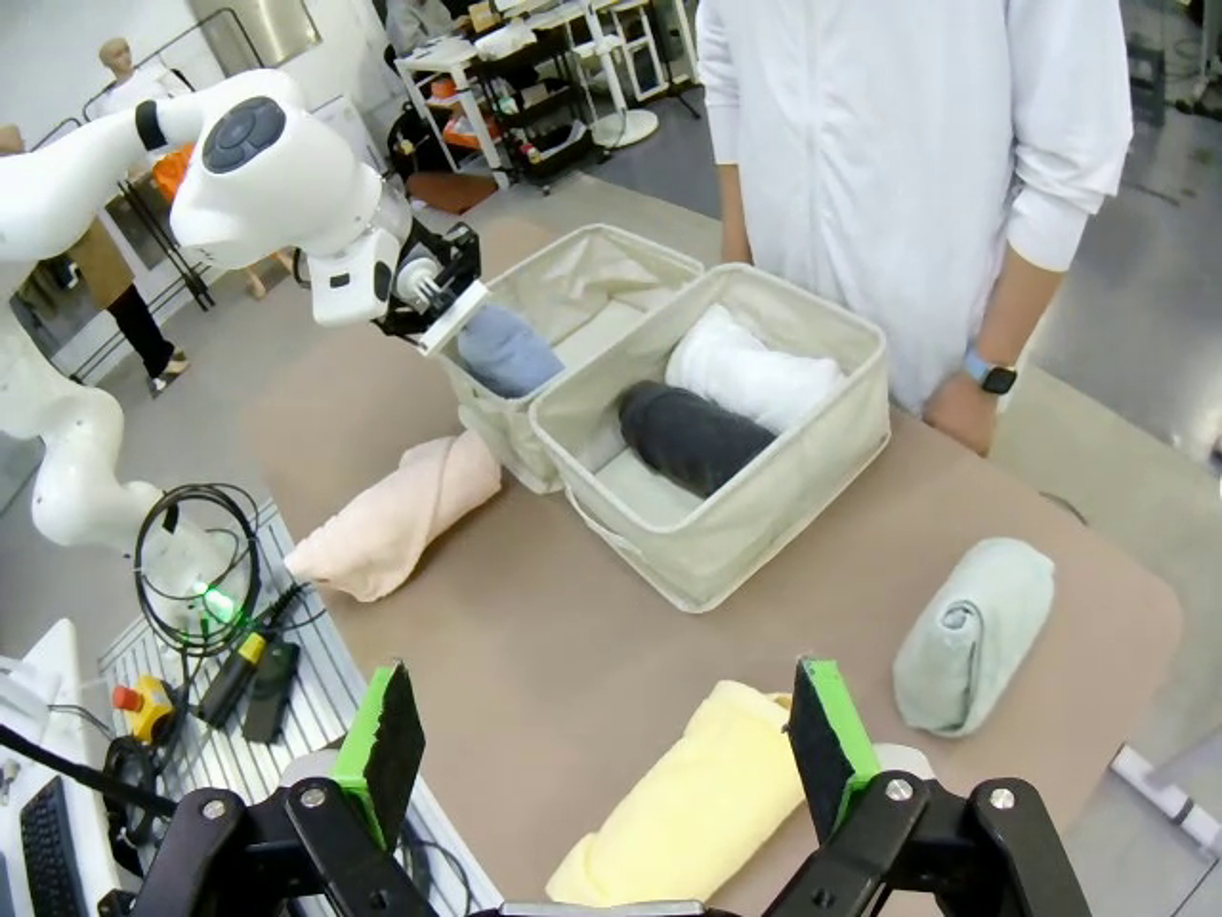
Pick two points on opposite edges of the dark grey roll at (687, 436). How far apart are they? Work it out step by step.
True size ≈ 8.1 cm
Edges: (668, 475), (706, 400)
Size in pixels = √((706 - 668)² + (475 - 400)²) = 84 px
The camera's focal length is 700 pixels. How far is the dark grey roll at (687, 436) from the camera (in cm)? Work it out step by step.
Depth = focal length · true size / size in pixels = 700 · 8.1 / 84 = 67.5 cm
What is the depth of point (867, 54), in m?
0.48
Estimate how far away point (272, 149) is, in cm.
39.6
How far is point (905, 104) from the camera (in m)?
0.49
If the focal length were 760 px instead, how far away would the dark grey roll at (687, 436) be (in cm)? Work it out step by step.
Depth = focal length · true size / size in pixels = 760 · 8.1 / 84 = 73.3 cm
